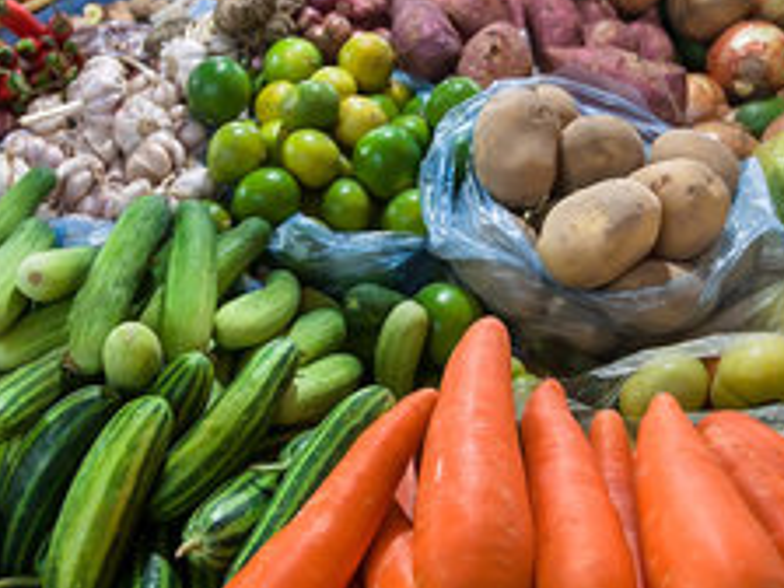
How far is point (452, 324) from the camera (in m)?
0.81
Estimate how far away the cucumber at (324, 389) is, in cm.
73.7
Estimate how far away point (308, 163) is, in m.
0.91
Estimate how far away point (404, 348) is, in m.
0.78
